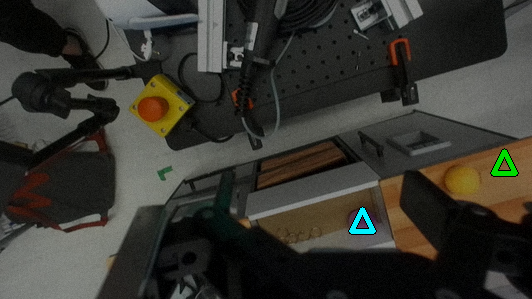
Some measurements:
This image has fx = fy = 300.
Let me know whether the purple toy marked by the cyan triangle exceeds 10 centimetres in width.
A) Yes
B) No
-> B) No
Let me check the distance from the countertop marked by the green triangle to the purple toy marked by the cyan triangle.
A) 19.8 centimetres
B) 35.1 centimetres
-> B) 35.1 centimetres
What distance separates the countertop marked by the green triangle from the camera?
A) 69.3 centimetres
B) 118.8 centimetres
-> A) 69.3 centimetres
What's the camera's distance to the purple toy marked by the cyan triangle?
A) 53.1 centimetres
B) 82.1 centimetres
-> B) 82.1 centimetres
